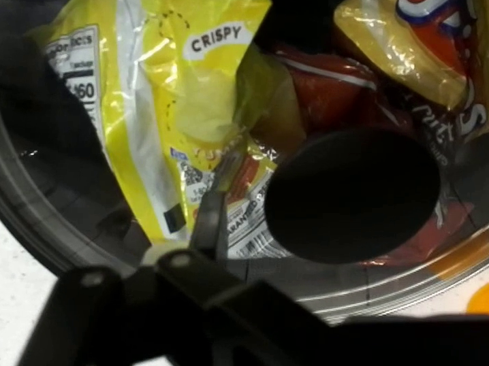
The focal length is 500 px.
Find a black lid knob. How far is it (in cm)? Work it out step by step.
Position in the image: (351, 196)
Opposite edges: (263, 205), (440, 186)
Size in the image = √((440 - 263)² + (205 - 186)²) = 178 px
Actual size ≈ 6.0 cm
Distance from the camera = focal length · actual size / size in the image = 500 · 6.0 / 178 = 16.9 cm
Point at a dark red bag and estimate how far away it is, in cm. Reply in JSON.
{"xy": [332, 91], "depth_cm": 20.7}
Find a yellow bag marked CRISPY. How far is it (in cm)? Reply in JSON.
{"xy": [209, 77], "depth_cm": 17.9}
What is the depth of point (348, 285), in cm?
26.0
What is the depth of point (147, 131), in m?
0.189
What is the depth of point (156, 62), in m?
0.183
